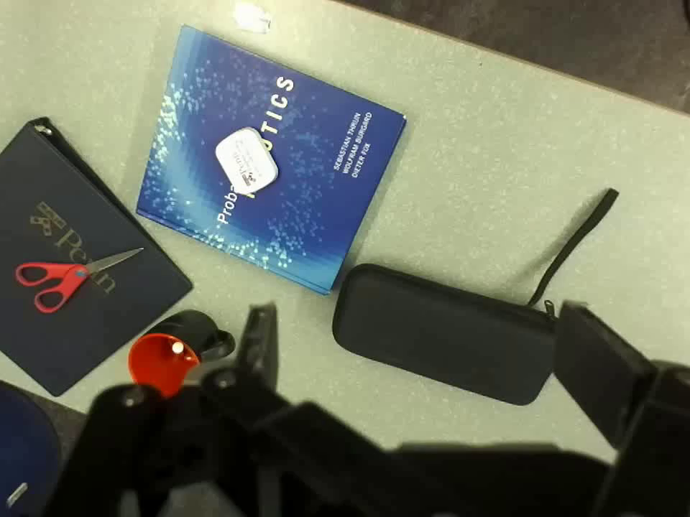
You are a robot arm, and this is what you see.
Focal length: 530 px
Prompt: Where in the image do you see a blue book, and how far from the camera (in meters)?
Response: column 313, row 184, 0.54 meters

Prompt: Give the 3D distance separating the binder at column 66, row 342 and the point at column 342, row 244. Report lengths in meters. Roughly is fine. Digits only.
Response: 0.41

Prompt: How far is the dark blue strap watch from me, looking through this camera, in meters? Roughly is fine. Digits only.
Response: not in frame

